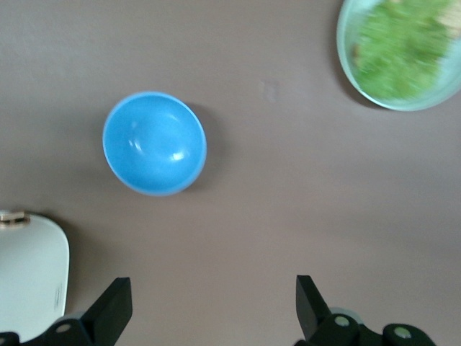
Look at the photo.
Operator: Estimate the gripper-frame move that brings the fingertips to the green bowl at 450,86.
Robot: Right: 0.315 m; up: 0.168 m; forward: 0.240 m.
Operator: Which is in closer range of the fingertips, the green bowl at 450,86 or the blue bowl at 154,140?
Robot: The blue bowl.
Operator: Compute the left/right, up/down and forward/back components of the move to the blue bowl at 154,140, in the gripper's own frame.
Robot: Left: 0.105 m; up: 0.092 m; forward: 0.254 m.
